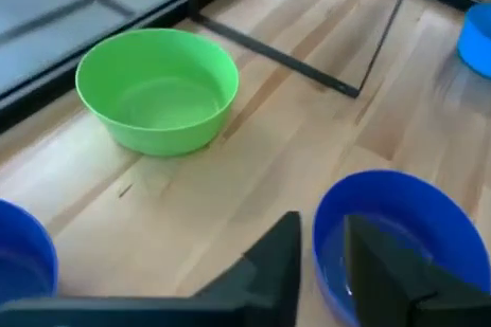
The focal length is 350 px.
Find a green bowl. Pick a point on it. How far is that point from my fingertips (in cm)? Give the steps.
Where the fingertips would meet: at (329, 231), depth: about 11.0 cm
Green bowl: at (157, 74), depth: about 31.6 cm
Ahead = object depth - fingertip depth = 31.6 - 11.0 = 20.6 cm
Right of the fingertips: about -13.9 cm
Down from the fingertips: about -10.9 cm
Straight-line distance = sqrt(ahead^2 + right^2 + down^2) = sqrt(20.6^2 + (-13.9)^2 + (-10.9)^2) = 27.1 cm
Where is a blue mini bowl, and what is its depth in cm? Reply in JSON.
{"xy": [5, 256], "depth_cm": 20.5}
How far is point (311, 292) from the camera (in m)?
0.228
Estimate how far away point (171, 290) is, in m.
0.212
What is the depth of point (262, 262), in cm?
7.0
